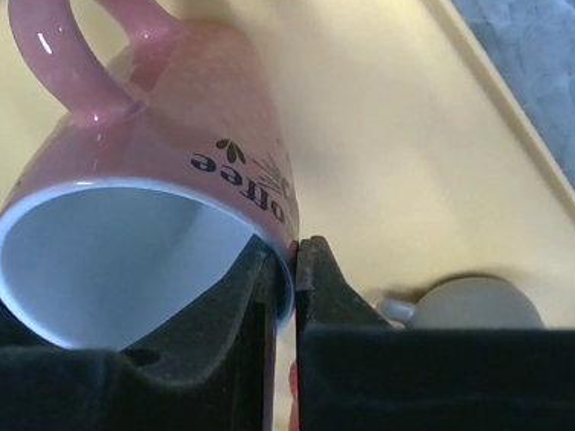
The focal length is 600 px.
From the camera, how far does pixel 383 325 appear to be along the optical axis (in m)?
0.086

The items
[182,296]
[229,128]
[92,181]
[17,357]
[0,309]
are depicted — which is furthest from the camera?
[0,309]

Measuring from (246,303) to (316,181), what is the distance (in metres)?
0.140

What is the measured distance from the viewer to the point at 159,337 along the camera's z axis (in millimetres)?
85

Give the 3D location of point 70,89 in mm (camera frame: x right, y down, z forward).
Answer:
(-43, -25, 119)

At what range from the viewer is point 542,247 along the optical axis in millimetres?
260

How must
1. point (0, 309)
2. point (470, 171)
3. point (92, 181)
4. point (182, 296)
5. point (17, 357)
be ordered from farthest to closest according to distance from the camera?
1. point (0, 309)
2. point (470, 171)
3. point (182, 296)
4. point (92, 181)
5. point (17, 357)

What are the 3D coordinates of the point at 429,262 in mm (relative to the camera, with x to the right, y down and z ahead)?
(64, 21, 268)

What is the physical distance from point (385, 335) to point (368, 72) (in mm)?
172

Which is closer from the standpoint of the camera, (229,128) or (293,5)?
(229,128)

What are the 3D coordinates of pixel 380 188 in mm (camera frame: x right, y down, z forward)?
(37, -11, 236)

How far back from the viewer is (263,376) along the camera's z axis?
9.9 cm

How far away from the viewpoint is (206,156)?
0.126 m

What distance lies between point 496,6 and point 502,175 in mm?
72

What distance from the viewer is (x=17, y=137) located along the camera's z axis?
0.722 feet

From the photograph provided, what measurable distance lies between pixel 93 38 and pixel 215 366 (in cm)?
15.0

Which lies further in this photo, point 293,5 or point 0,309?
point 0,309

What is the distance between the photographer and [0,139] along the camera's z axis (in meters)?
0.221

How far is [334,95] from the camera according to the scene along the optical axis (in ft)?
0.669

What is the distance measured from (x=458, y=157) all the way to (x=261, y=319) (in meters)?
0.149

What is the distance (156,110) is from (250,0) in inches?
2.62

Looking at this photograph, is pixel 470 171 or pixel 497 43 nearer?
pixel 497 43

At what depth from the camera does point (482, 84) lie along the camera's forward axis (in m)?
0.198
